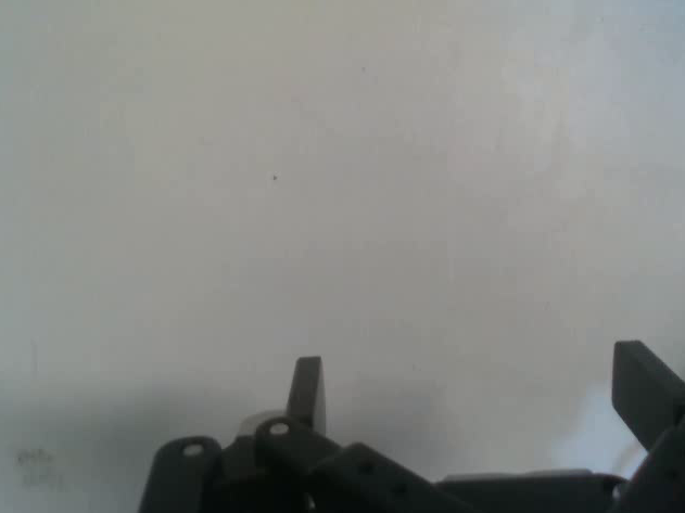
distance camera the spot at pixel x=318, y=15
1. 4.9 inches 2. 10.2 inches 3. 2.4 inches 4. 1.1 inches
2.

distance camera the spot at pixel x=418, y=55
1. 10.4 inches 2. 15.5 inches 3. 22.9 inches
1.

distance camera the spot at pixel x=439, y=113
1. 21.5 inches 2. 10.6 inches
2.

distance camera the spot at pixel x=420, y=129
1. 10.6 inches 2. 5.0 inches
1.

distance camera the spot at pixel x=350, y=133
1. 10.5 inches 2. 19.3 inches
1.

distance camera the spot at pixel x=398, y=102
1. 2.2 inches 2. 4.8 inches 3. 10.5 inches 4. 1.0 inches
3.

